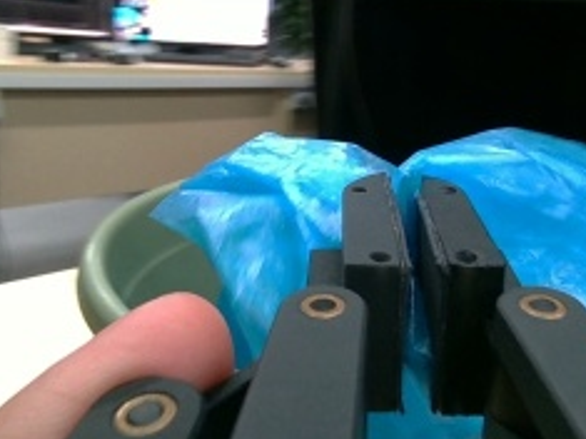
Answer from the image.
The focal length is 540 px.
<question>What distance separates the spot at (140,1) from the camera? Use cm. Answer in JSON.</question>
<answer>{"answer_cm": 209.0}</answer>
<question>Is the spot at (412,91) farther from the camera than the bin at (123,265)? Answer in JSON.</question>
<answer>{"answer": true}</answer>
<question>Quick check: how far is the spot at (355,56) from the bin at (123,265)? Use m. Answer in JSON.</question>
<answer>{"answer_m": 1.602}</answer>
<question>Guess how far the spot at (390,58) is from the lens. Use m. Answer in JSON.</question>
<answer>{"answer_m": 1.632}</answer>
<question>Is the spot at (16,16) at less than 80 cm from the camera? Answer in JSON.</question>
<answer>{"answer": false}</answer>
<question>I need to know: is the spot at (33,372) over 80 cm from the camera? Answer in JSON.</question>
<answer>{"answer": false}</answer>
